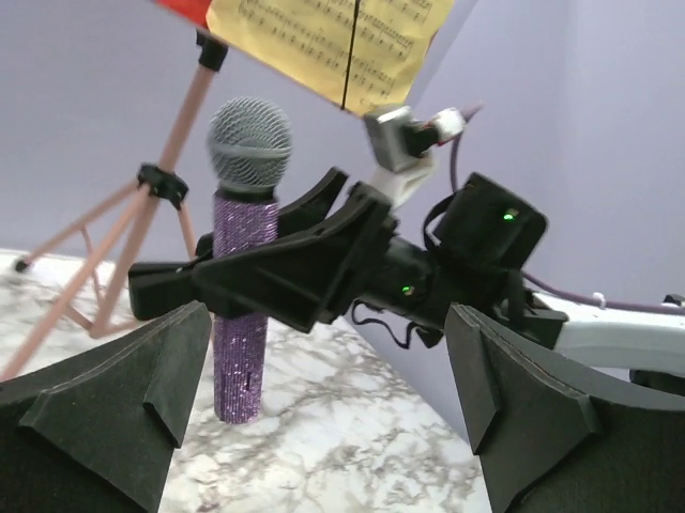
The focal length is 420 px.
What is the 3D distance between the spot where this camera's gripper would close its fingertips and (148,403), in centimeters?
6.4

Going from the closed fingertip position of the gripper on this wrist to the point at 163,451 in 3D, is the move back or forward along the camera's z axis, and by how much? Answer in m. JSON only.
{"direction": "back", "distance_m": 0.033}

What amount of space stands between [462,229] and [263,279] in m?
0.150

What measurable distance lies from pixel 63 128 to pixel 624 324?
76.5cm

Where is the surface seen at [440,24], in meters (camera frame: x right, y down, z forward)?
(0.098, -0.248, 0.434)

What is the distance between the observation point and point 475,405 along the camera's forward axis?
0.122m

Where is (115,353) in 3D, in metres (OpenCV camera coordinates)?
(-0.053, 0.021, 0.096)

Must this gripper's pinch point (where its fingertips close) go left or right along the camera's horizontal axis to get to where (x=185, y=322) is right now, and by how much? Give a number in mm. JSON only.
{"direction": "left", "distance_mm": 44}

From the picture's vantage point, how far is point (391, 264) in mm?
298

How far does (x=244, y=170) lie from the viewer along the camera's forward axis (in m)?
0.242

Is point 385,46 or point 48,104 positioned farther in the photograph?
point 48,104

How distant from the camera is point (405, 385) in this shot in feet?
3.142

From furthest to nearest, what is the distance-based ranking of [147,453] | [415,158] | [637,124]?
[637,124], [415,158], [147,453]

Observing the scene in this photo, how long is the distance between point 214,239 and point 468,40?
0.971 metres

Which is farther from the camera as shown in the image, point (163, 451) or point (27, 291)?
point (27, 291)

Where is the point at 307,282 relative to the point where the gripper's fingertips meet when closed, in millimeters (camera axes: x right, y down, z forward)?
(-18, -5, 119)

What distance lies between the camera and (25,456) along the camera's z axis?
2.61 inches

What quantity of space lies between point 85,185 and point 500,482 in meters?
0.774

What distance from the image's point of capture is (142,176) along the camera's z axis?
1.549ft

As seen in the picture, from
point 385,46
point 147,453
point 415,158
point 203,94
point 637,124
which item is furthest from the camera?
point 637,124

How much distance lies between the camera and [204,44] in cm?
42.8

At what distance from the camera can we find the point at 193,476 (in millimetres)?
488

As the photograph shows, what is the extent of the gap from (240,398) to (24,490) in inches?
10.40

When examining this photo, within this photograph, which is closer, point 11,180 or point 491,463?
point 491,463

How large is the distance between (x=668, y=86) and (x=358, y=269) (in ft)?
2.593

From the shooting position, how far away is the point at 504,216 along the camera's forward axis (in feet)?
0.992

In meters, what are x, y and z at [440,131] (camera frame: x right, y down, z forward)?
(0.061, -0.084, 0.271)
